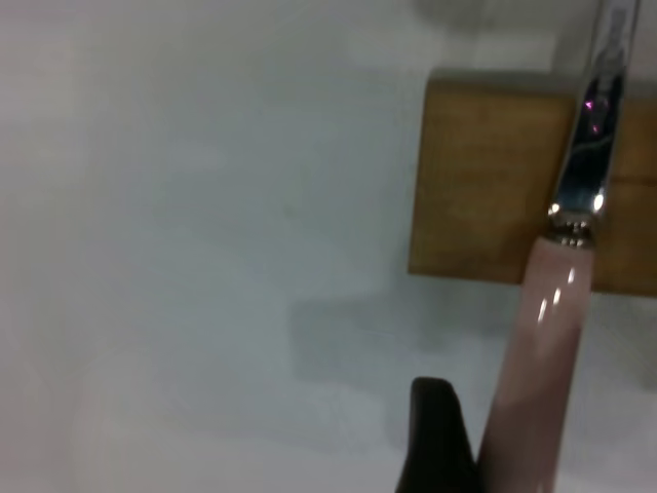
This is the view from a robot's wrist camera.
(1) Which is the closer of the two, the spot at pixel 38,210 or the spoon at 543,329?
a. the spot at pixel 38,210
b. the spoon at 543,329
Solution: b
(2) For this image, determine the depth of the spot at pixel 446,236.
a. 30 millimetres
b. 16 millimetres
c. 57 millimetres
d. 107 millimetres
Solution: d
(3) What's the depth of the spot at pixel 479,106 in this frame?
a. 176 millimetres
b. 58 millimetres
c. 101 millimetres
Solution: c
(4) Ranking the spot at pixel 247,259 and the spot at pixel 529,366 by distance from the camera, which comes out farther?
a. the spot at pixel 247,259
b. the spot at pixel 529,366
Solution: a
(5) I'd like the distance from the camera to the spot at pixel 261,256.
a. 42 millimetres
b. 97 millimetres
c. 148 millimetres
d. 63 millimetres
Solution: c
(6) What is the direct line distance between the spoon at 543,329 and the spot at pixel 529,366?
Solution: 6 millimetres
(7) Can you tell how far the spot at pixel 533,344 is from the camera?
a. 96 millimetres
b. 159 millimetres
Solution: a
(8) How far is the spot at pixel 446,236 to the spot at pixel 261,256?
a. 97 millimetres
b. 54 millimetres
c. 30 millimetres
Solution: b
